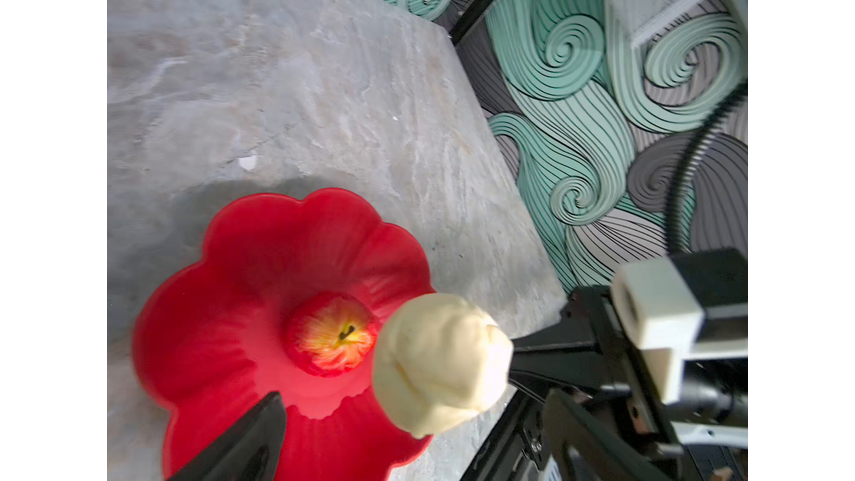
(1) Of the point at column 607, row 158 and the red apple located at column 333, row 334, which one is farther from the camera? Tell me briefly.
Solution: It's the point at column 607, row 158.
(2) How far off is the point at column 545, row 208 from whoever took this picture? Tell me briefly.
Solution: I'd estimate 71.2 cm.
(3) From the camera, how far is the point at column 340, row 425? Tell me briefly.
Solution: I'd say 23.9 cm.
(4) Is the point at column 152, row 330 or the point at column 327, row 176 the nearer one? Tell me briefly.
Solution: The point at column 152, row 330 is nearer.
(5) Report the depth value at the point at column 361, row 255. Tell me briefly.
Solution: Maybe 30.2 cm.
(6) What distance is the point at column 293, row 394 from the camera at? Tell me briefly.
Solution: About 22.8 cm from the camera.
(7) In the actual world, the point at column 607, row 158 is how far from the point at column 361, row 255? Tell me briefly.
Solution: They're about 58.8 cm apart.
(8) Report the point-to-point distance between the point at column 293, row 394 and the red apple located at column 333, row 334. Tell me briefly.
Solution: Roughly 7.9 cm.
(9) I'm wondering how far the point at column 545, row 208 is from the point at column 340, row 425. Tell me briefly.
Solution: Best guess: 65.2 cm.
